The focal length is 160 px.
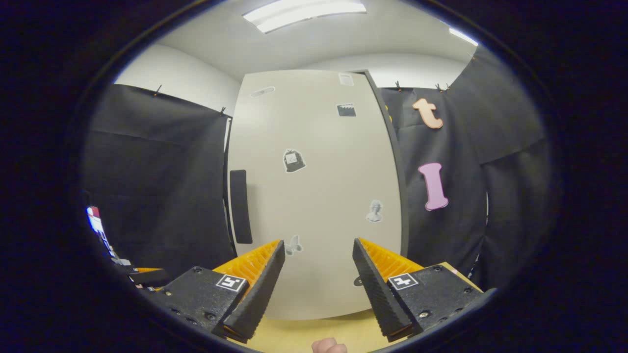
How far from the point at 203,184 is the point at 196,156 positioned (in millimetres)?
254

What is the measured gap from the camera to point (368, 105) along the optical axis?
34.2cm

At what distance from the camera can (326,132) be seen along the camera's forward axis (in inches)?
12.59

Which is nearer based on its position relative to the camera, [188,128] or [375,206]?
[375,206]

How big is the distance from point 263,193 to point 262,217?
0.053 m

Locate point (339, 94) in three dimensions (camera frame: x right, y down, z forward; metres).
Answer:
(0.061, -0.245, 0.340)

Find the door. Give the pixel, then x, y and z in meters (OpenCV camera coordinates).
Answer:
[314,186], at (-0.002, 0.014, 0.301)

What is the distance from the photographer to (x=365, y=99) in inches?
13.61

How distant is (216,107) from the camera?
135.3cm

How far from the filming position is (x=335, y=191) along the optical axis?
302mm

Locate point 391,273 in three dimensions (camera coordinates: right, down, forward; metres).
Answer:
(0.050, 0.070, 0.077)

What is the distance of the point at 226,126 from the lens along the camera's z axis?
3.361 feet

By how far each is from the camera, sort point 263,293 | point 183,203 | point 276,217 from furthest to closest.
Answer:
1. point 183,203
2. point 276,217
3. point 263,293

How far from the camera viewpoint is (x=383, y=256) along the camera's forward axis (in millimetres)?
102

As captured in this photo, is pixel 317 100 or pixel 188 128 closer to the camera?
pixel 317 100

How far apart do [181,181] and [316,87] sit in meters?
1.018

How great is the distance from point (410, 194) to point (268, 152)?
0.784m

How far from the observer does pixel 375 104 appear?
0.345 meters
